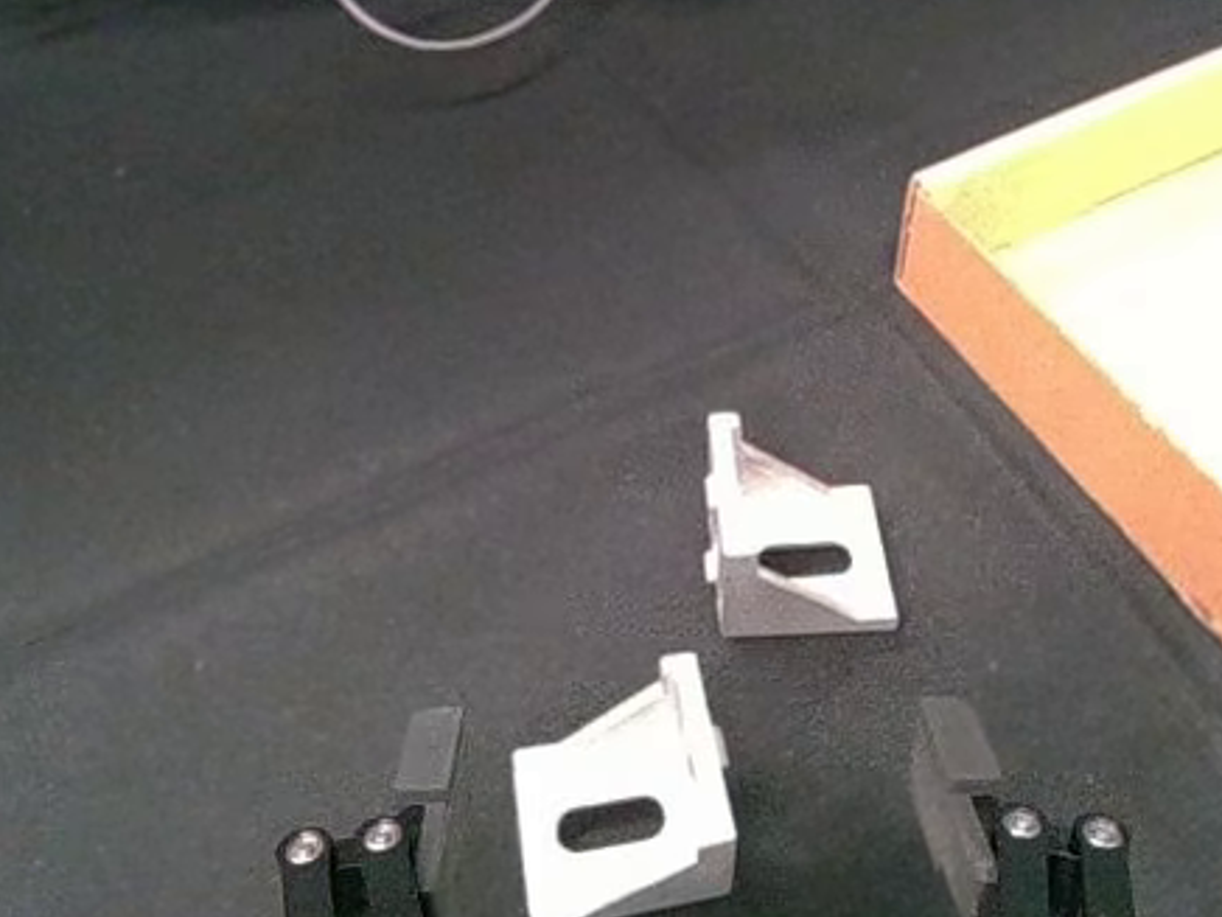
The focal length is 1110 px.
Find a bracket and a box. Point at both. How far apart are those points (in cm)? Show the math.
Bracket: pixel (648, 766), depth ≈ 22.0 cm
Box: pixel (1220, 276), depth ≈ 30.8 cm
Gap across the image ≈ 19.5 cm
Depth gap = 30.8 − 22.0 = 8.8 cm
Total distance = √(gap across the image² + depth gap²) = √(19.5² + 8.8²) = 21.4 cm
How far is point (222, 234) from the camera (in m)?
0.343
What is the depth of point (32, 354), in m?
0.316
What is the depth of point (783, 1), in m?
0.405
